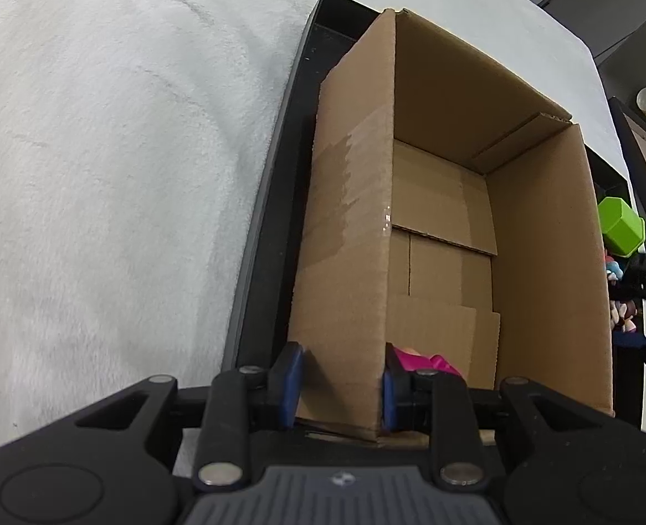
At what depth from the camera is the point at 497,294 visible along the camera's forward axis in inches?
10.72

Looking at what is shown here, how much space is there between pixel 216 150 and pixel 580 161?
0.227 metres

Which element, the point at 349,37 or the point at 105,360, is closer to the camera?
the point at 105,360

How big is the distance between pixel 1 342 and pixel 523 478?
0.217 metres

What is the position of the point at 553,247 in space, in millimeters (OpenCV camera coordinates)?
(147, -9, 235)

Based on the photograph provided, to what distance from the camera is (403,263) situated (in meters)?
0.252

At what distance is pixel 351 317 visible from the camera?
0.143m

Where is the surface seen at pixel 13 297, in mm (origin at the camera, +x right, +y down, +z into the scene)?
(-155, 18, 164)

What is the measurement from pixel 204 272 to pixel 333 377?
102 mm

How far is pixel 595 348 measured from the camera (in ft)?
0.627

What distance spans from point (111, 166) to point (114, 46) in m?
0.093

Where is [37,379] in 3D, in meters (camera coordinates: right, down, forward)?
(-0.140, 0.057, 0.161)

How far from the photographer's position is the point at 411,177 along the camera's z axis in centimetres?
27.1

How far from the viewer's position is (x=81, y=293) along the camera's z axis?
0.179m

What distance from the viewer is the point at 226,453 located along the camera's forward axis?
6.6 cm

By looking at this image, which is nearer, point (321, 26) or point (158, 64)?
point (158, 64)

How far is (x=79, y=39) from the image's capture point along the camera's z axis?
0.689ft

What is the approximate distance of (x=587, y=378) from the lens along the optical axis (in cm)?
19.0

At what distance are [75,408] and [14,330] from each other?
0.049 meters

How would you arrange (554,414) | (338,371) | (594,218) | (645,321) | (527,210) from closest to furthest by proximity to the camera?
(554,414), (338,371), (594,218), (527,210), (645,321)

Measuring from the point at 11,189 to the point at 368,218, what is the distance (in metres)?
0.187

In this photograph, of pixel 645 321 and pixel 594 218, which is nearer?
pixel 594 218

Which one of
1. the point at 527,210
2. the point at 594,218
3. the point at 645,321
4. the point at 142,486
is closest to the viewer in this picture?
the point at 142,486
